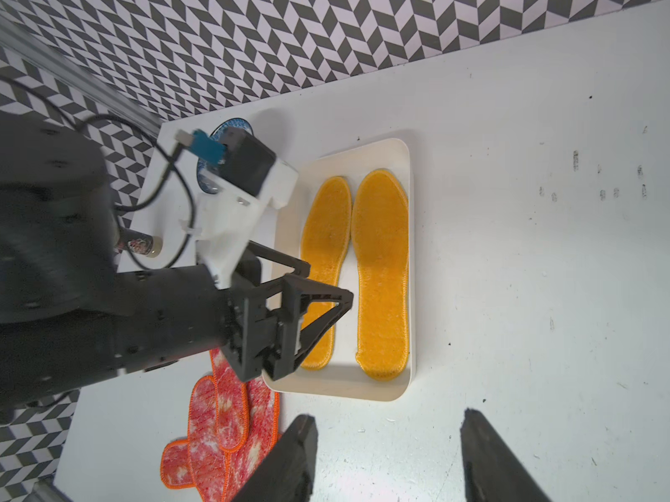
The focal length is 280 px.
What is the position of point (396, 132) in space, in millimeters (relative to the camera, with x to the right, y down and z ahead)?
(86, -148, 377)

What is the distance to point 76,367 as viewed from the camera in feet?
0.52

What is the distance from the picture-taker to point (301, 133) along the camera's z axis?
1.546ft

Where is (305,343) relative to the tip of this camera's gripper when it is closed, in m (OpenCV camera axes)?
(-0.033, 0.016, 0.135)

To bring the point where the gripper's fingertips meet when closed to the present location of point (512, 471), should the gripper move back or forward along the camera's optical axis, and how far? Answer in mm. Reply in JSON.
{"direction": "back", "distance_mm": 30}

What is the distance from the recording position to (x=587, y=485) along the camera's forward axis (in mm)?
198

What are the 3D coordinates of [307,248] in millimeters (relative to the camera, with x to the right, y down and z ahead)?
(-33, -2, 387)

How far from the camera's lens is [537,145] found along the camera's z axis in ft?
0.93

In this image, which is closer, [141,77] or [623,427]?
[623,427]

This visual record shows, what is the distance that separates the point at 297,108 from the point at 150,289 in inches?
15.75

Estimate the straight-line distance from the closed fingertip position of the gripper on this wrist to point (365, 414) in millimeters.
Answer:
241

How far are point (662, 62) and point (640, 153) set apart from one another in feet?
0.31

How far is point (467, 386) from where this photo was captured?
0.26 m

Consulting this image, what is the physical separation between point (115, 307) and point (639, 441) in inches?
14.69

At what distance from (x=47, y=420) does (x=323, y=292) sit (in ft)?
2.31

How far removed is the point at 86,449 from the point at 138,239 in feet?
1.20

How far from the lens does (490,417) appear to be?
0.798 ft

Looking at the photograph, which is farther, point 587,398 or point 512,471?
point 587,398

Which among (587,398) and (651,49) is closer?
(587,398)

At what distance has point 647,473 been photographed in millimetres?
182

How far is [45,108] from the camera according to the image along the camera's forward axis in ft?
1.98

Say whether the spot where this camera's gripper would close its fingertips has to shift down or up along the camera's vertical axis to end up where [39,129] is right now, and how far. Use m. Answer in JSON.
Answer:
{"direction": "up", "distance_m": 0.100}

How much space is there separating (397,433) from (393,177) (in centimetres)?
27.3

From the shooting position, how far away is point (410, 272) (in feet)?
0.98

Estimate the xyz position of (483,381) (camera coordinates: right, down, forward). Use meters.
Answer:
(0.144, 0.118, 0.253)

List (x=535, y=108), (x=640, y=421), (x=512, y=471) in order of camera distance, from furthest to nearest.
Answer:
(x=535, y=108)
(x=640, y=421)
(x=512, y=471)

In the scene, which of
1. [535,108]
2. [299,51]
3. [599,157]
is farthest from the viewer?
[299,51]
